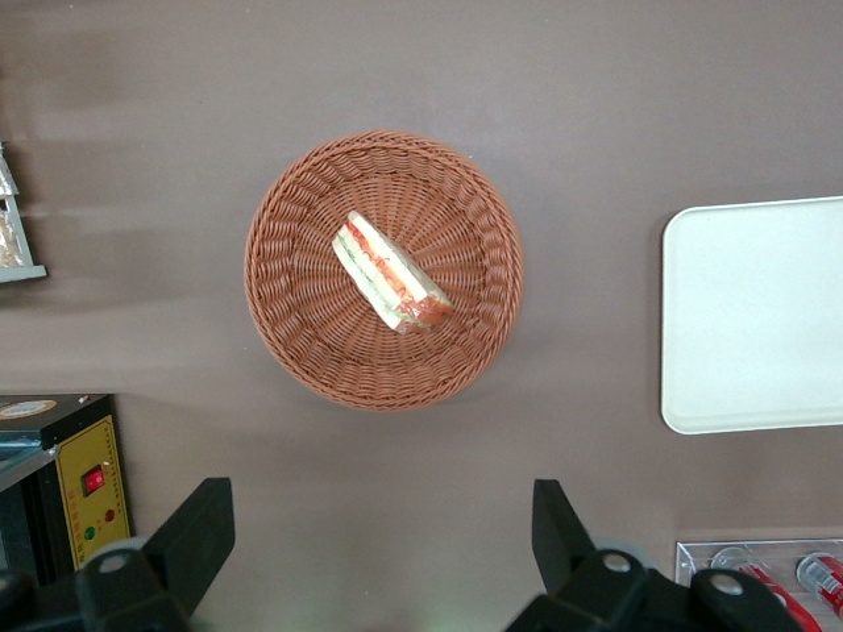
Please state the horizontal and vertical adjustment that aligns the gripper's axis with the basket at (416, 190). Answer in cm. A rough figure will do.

right by 1 / up by 13

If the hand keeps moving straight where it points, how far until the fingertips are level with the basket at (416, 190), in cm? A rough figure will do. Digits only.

42

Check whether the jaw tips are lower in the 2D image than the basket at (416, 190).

yes

